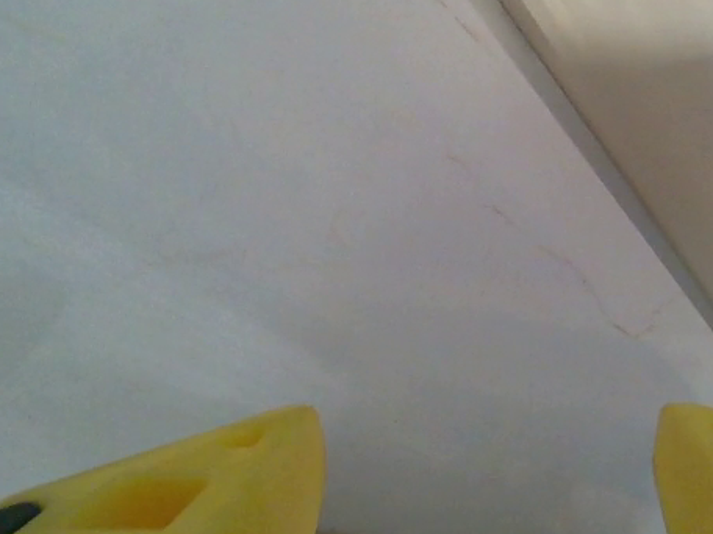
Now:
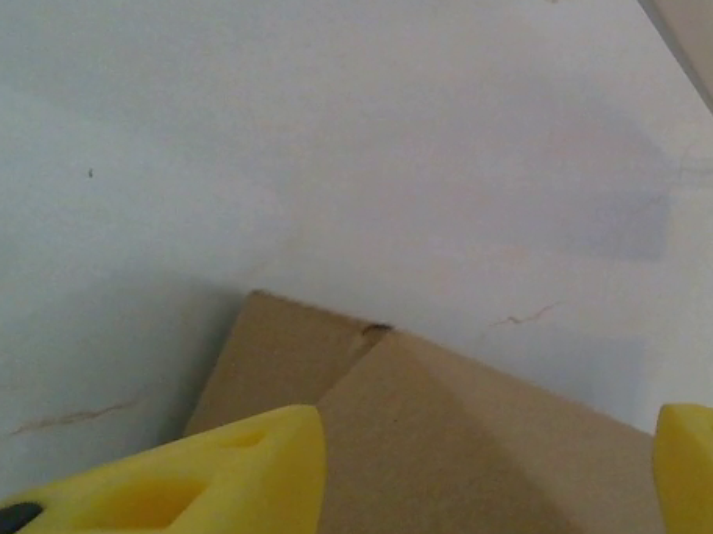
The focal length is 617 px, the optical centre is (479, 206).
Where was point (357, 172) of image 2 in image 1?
[487, 505]
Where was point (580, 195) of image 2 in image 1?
[646, 496]
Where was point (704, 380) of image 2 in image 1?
out of view
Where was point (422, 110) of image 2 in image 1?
[536, 446]
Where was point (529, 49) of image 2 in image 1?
[616, 379]
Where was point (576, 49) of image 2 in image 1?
[651, 370]
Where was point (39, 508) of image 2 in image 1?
on the gripper
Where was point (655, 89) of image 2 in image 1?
out of view
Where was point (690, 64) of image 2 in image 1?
out of view
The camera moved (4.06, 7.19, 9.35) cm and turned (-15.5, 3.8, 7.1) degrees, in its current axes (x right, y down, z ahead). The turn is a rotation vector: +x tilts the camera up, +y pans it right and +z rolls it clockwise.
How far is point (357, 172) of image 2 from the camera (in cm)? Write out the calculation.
Same point in image 1: (487, 505)
Lens distortion: small
Without the rotation = (487, 505) rotated by (15.5, -3.8, -7.1) degrees = (471, 319)
Disparity in y = 319 - 172 = 147 px
Pixels from centre = 319 - 206 = 113 px
Depth = (focal length * move down - pixels from centre * move ahead) / disparity = (617 * 7.19 - 113 * 9.35) / 147 = (4436.23 - 1056.55) / 147 = 3379.68 / 147 = 23.0 cm
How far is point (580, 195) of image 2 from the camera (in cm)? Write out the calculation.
Same point in image 1: (646, 496)
Lens distortion: small
Without the rotation = (646, 496) rotated by (15.5, -3.8, -7.1) degrees = (613, 291)
Disparity in y = 291 - 195 = 96 px
Pixels from centre = 291 - 206 = 85 px
Depth = (focal length * move down - pixels from centre * move ahead) / disparity = (617 * 7.19 - 85 * 9.35) / 96 = (4436.23 - 794.75) / 96 = 3641.48 / 96 = 37.9 cm
